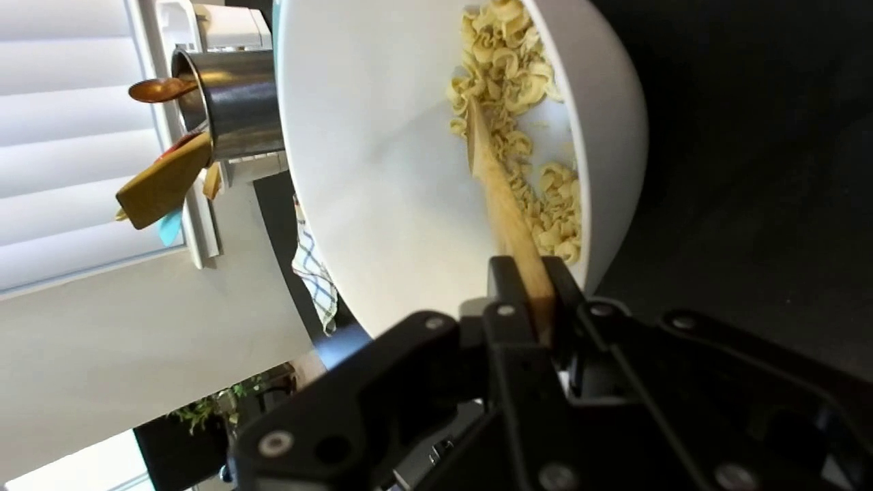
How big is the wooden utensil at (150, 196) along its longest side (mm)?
117 mm.

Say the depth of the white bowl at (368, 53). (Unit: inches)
15.5 in.

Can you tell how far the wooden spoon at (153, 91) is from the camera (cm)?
61.7 cm.

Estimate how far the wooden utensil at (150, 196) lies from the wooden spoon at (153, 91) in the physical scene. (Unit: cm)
16.3 cm.

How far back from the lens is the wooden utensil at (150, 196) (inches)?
21.3 in.

